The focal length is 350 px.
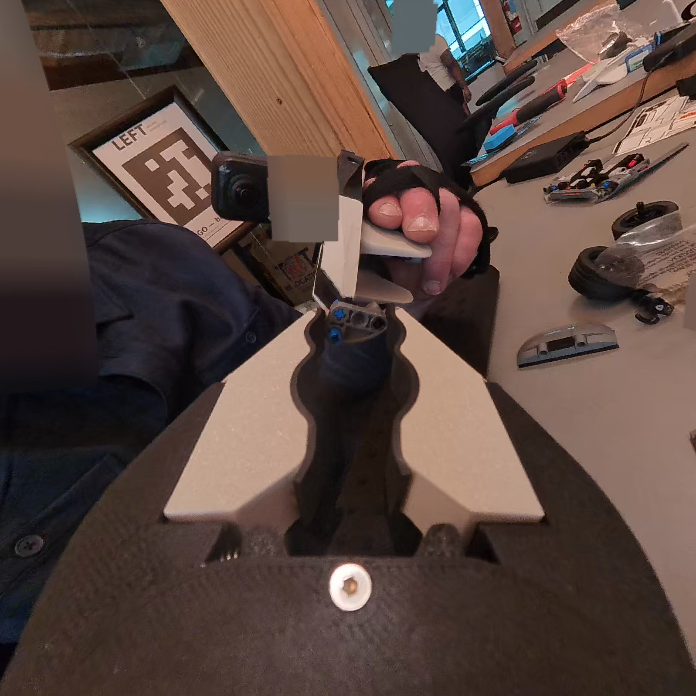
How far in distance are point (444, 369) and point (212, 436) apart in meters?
0.062

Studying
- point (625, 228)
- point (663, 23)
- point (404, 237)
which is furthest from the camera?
point (663, 23)

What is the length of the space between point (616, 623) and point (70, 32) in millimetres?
2968

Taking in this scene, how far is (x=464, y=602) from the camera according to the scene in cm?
4.8

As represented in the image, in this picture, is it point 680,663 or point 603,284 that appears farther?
point 603,284

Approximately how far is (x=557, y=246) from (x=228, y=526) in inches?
16.35

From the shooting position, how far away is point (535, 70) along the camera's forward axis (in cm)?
135.0

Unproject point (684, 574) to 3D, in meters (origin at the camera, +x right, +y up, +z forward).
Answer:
(0.134, -0.090, 0.137)

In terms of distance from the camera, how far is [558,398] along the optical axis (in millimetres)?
230

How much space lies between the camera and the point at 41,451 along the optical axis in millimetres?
243

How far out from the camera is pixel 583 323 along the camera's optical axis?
0.851 ft

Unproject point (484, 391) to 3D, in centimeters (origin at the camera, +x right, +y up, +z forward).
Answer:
(3.6, -1.1, 9.0)

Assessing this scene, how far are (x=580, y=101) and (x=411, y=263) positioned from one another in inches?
25.77

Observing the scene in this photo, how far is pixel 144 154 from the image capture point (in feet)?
2.341

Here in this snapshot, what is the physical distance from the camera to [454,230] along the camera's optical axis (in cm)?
22.0

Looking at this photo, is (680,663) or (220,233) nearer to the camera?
(680,663)

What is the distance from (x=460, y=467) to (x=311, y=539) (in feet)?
0.903

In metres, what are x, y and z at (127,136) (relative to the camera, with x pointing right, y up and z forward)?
(-0.434, 0.419, 0.700)

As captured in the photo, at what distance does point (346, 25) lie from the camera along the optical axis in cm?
401.1

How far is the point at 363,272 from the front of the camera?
0.222m

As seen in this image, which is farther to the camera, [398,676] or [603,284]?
[603,284]

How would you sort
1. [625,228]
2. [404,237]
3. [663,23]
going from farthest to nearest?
1. [663,23]
2. [625,228]
3. [404,237]

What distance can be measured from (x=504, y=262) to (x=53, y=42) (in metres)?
2.712
